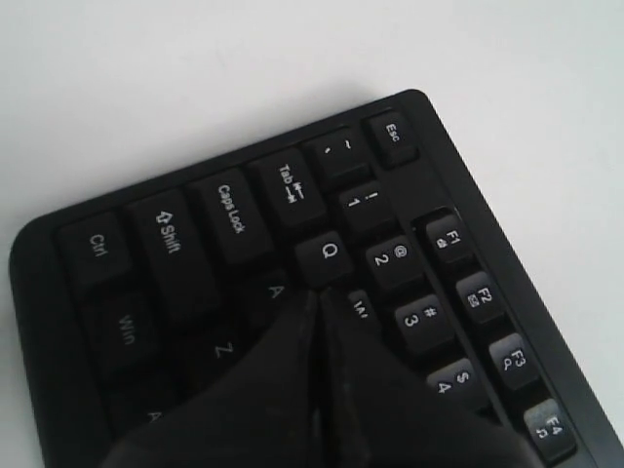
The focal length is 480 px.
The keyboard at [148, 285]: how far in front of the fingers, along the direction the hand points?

roughly 0.7 inches

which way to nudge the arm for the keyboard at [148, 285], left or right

left

